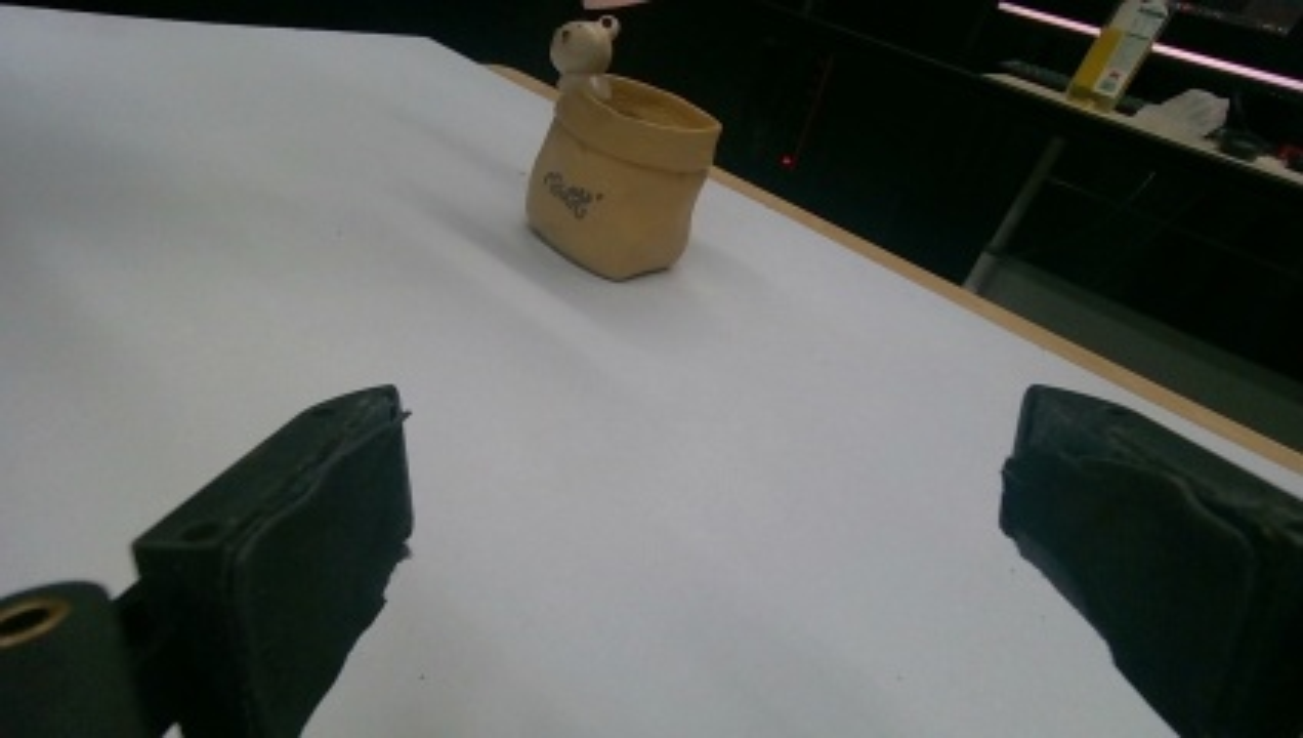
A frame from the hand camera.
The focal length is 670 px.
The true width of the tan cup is 8 centimeters.
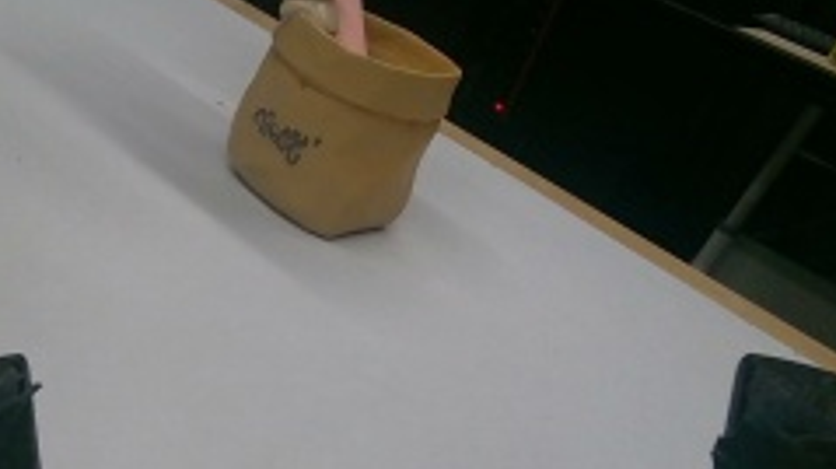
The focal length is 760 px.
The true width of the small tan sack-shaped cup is 8 centimeters.
